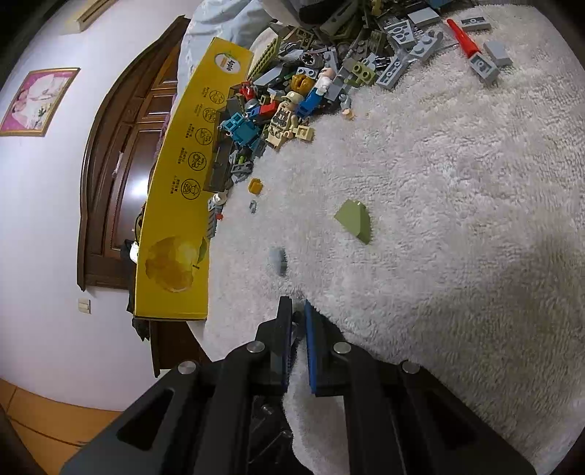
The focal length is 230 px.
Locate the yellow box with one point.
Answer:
[175, 219]

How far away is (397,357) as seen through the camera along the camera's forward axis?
0.066 m

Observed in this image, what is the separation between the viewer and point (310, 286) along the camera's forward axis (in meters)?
0.108

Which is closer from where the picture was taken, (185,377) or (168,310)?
(185,377)

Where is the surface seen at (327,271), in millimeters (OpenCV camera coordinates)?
(13, 12, 99)

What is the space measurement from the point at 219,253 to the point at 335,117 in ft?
0.577

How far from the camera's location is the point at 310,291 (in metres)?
0.107

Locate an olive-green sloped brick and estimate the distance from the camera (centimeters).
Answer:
[355, 220], 8.1 centimeters

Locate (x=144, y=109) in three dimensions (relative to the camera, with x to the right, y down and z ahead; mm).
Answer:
(-901, -804, 909)

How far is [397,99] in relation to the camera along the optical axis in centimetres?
7.5

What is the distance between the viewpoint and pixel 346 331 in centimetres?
8.6

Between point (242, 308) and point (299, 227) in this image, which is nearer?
point (299, 227)

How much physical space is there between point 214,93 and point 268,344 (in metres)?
0.352

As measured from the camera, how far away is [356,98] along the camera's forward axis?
0.094m

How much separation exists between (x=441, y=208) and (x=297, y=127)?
10.5cm

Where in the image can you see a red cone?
(463, 37)

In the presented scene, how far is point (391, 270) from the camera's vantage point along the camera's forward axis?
0.242 feet

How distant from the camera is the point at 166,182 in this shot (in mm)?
226

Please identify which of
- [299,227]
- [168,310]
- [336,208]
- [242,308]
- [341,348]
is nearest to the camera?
[341,348]

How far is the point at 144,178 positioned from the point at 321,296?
1.200 metres
